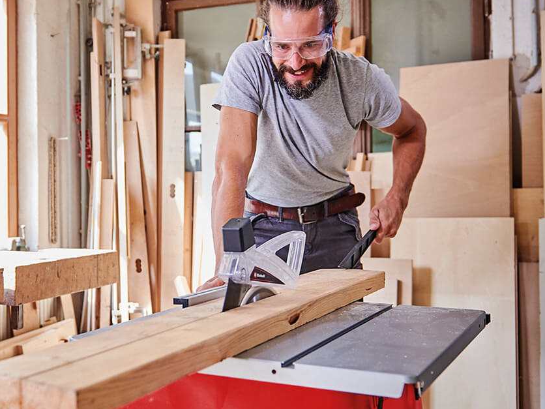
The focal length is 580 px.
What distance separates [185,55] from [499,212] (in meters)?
2.16

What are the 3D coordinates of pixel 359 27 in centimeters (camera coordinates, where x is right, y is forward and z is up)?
(50, 332, 101)

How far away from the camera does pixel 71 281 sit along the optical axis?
2116 millimetres

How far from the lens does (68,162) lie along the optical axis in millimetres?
3703

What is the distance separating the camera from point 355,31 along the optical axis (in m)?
3.32

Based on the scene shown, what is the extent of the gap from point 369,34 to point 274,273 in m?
2.40

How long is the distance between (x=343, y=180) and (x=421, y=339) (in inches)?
41.5

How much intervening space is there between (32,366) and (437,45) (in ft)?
9.59

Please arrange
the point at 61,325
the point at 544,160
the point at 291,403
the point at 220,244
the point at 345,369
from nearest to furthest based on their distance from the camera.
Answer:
1. the point at 345,369
2. the point at 291,403
3. the point at 220,244
4. the point at 544,160
5. the point at 61,325

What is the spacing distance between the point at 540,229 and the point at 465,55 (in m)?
1.13

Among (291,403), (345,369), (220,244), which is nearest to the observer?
(345,369)

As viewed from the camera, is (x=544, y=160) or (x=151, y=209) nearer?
(x=544, y=160)

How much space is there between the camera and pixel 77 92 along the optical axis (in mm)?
3793

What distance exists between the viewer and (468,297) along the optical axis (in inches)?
103

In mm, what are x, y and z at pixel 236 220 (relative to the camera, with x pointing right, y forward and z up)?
(-68, 1112, -30)

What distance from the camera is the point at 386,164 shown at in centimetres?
310

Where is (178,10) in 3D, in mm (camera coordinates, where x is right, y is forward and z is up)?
(-616, 3820, 1266)

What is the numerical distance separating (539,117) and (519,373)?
3.93 ft

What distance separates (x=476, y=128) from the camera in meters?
2.76

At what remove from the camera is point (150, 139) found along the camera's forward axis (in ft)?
12.0

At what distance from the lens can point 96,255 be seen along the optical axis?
7.33ft

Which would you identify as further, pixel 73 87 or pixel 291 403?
pixel 73 87

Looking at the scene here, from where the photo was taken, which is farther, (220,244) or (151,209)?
(151,209)
